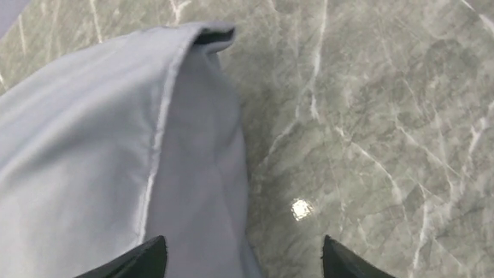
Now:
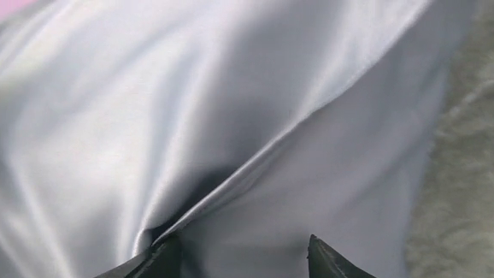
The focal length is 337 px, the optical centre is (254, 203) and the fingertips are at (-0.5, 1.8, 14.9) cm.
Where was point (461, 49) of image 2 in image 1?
[256, 117]
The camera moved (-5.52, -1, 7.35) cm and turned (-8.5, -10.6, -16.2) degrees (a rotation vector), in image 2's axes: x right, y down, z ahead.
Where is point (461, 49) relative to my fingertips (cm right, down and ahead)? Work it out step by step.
Match in image 1: (256, 117)
Lens distortion: small
Corrected for the turn = (256, 117) rotated by (8.5, 10.6, 16.2) degrees = (354, 72)
Disparity in x = 354 - 461 = -107 px
Pixels from centre = 354 - 254 = 100 px
Depth = (focal length × move right - pixels from centre × move ahead) / disparity = (337 × (-5.52) - 100 × 7.35) / (-107) = (-1860.24 - 735) / (-107) = -2595.24 / (-107) = 24.3 cm
Right of the camera ≈ 15.2 cm
Down from the camera ≈ -11.3 cm
From the fingertips = (right, down, depth) - fingertips = (15.2, -11.3, 24.3) - (-0.5, 1.8, 14.9) = (15.7, -13.1, 9.4) cm
Is that point where the fingertips would close? no
